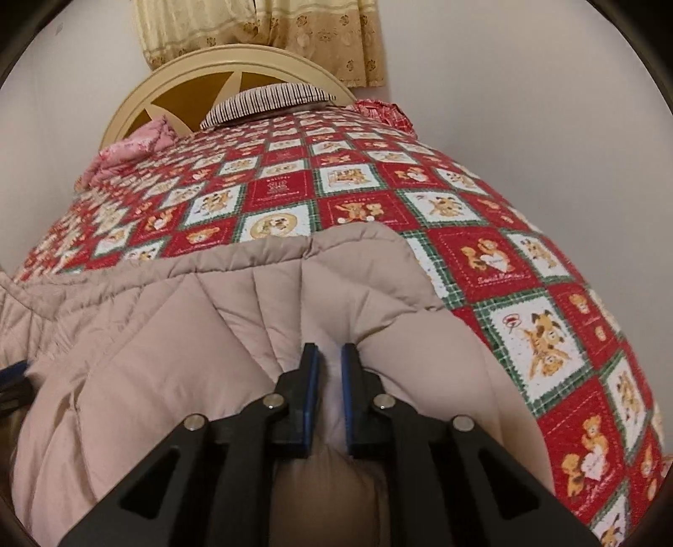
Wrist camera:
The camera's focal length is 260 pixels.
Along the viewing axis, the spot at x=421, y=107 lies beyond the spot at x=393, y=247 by 46 inches.
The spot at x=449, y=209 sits 10 inches from the camera.
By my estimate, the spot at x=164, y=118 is 42 inches from the camera.
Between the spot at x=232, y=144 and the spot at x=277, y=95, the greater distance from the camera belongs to the spot at x=277, y=95.
